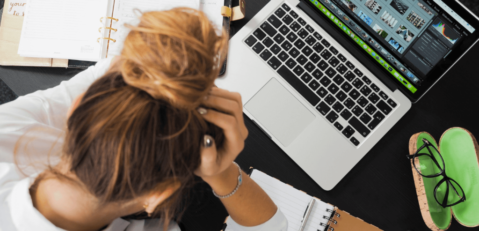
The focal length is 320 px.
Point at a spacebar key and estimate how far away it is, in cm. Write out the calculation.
Position in the image: (298, 85)
Edges: (279, 68), (317, 102)
Size in pixels = sqrt((317 - 279)**2 + (102 - 68)**2) = 51 px
Physical size ~ 9.4 cm
Depth = focal length * physical size / size in pixels = 320 * 9.4 / 51 = 59.0 cm
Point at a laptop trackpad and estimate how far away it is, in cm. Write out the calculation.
Position in the image: (279, 112)
Edges: (257, 92), (301, 131)
Size in pixels = sqrt((301 - 257)**2 + (131 - 92)**2) = 59 px
Physical size ~ 10.7 cm
Depth = focal length * physical size / size in pixels = 320 * 10.7 / 59 = 58.0 cm
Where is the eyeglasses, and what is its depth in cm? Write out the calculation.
Position in the image: (437, 172)
Edges: (419, 147), (456, 204)
Size in pixels = sqrt((456 - 419)**2 + (204 - 147)**2) = 68 px
Physical size ~ 11.6 cm
Depth = focal length * physical size / size in pixels = 320 * 11.6 / 68 = 54.6 cm
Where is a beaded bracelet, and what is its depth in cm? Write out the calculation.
Position in the image: (237, 186)
Edges: (221, 198), (241, 170)
Size in pixels = sqrt((241 - 221)**2 + (198 - 170)**2) = 34 px
Physical size ~ 4.9 cm
Depth = focal length * physical size / size in pixels = 320 * 4.9 / 34 = 46.1 cm
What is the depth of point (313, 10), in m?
0.580
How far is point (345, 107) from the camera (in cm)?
56.7
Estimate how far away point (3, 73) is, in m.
0.575
